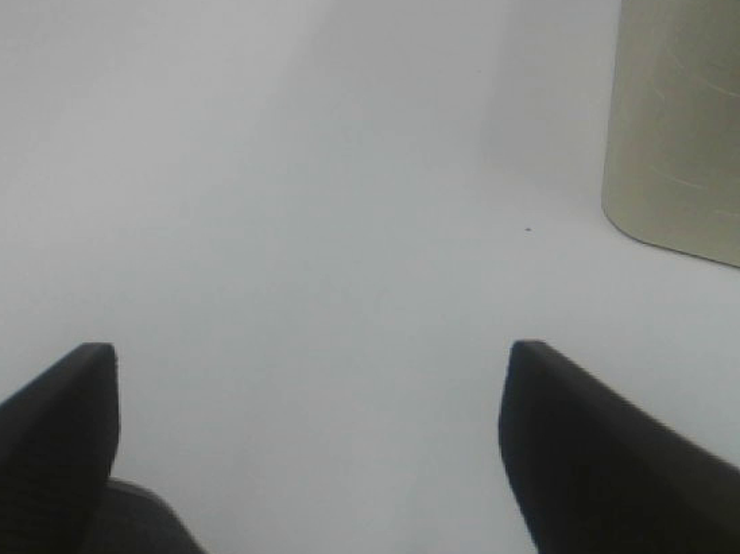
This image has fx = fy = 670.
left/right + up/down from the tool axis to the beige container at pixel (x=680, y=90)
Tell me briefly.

Roughly 20.6 centimeters to the right and 0.4 centimeters up.

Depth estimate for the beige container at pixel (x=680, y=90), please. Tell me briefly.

Roughly 36.8 centimeters from the viewpoint.

